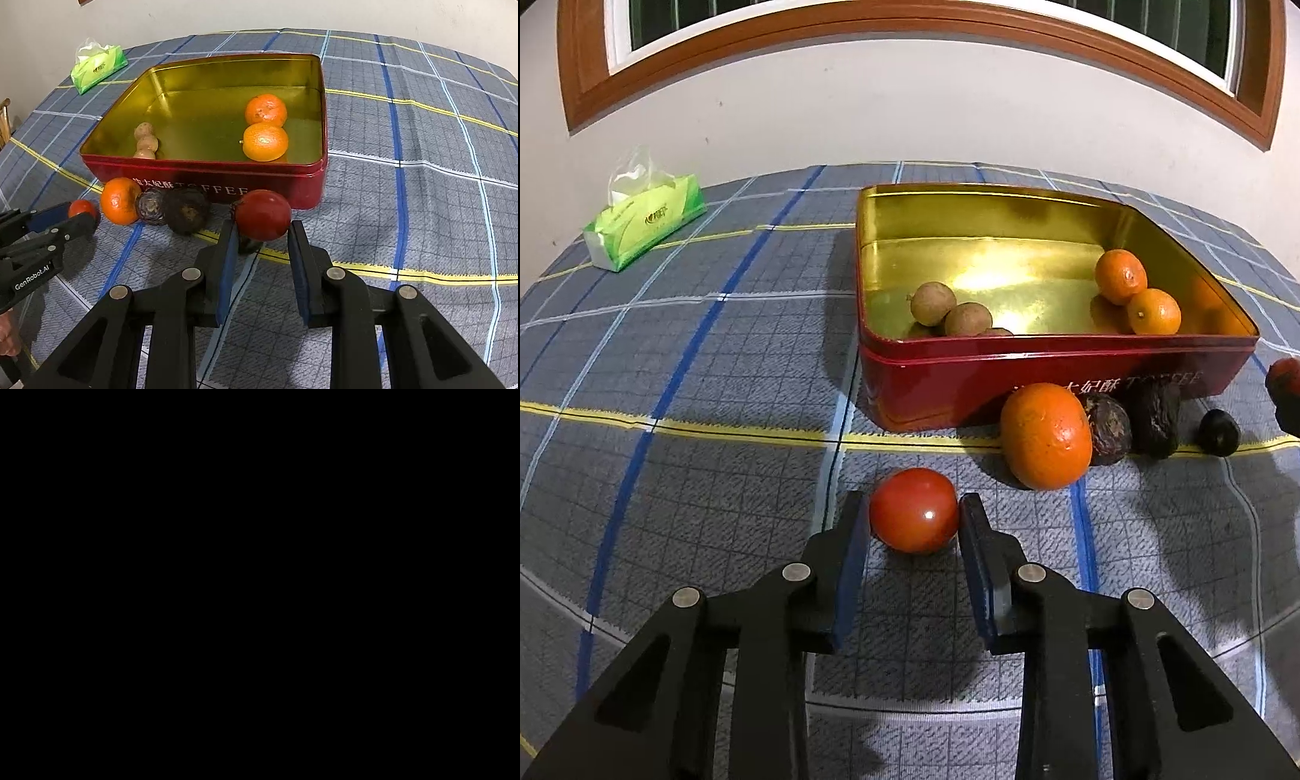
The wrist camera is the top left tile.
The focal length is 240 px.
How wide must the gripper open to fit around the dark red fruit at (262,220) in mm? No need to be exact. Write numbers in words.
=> Twenty-eight millimetres.
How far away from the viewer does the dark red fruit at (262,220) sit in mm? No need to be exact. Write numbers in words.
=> One hundred twelve millimetres.
